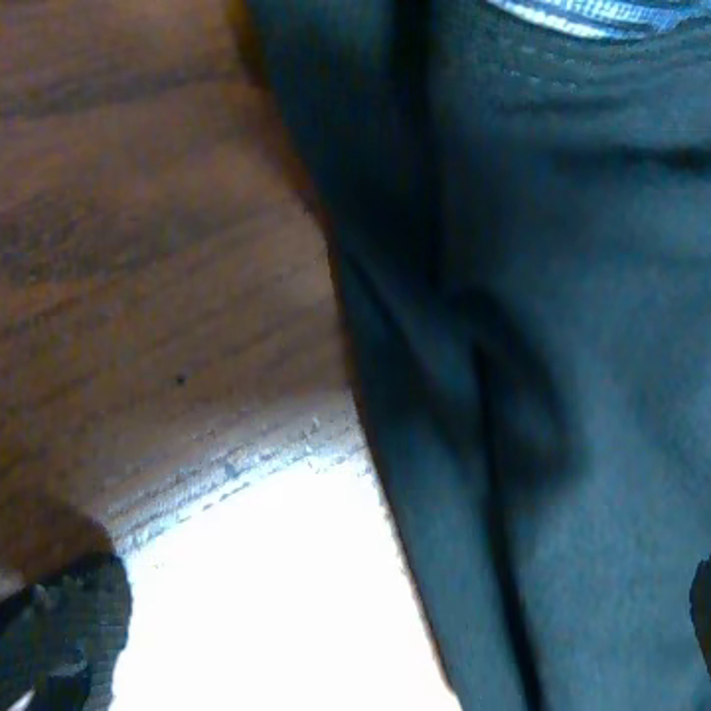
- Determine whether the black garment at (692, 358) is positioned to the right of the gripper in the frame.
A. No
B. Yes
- B.
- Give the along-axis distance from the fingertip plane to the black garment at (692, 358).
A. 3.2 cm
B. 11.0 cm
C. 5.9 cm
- C.
